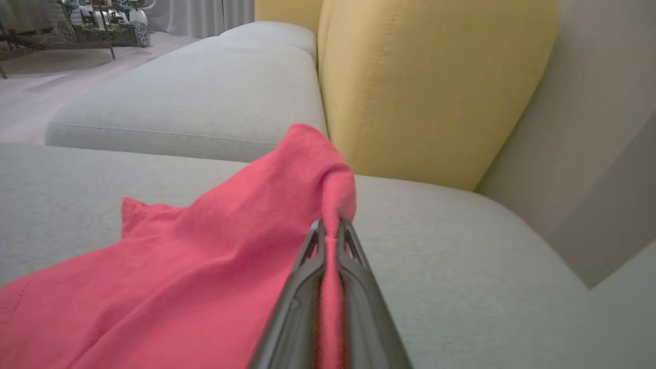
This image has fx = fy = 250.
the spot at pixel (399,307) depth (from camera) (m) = 0.204
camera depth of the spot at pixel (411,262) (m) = 0.244
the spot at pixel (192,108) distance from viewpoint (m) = 0.492
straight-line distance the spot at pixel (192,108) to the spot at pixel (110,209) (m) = 0.313
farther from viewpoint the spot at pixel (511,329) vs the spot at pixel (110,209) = spot at pixel (110,209)
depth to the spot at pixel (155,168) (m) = 0.299
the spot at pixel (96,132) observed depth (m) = 0.438
